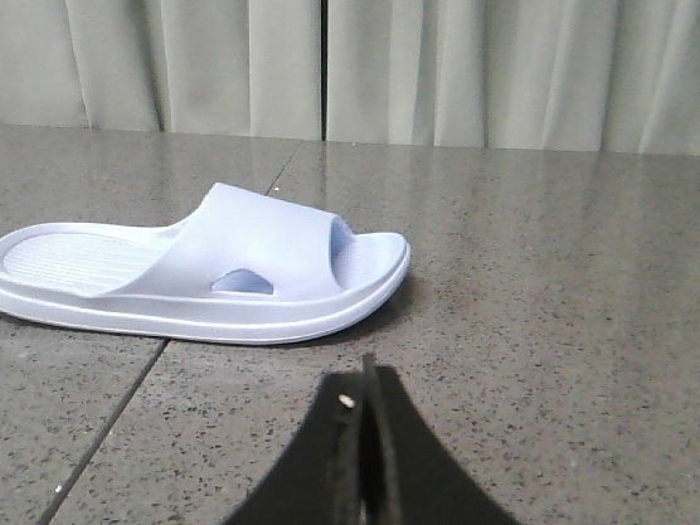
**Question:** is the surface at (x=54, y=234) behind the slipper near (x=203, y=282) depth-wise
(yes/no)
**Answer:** Yes.

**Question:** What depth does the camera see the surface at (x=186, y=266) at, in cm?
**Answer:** About 31.0 cm.

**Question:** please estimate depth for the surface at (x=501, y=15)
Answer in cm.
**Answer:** Depth: 67.4 cm.

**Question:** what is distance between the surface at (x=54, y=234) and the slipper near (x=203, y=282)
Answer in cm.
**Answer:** Best guess: 12.6 cm.

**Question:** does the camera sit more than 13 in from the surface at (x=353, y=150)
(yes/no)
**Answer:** Yes.

